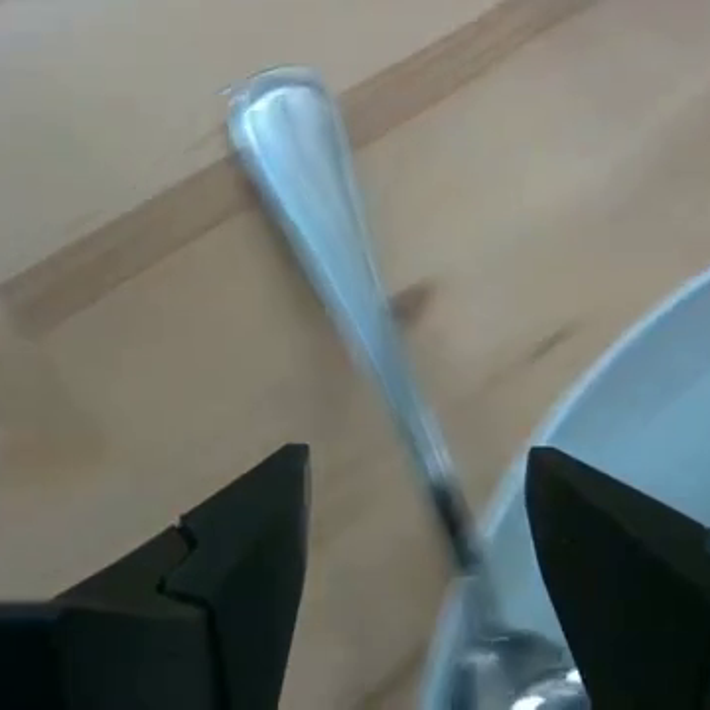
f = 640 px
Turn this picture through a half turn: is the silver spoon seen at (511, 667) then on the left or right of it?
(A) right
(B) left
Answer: B
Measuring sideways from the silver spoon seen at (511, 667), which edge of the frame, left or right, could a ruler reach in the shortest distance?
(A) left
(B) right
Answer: B
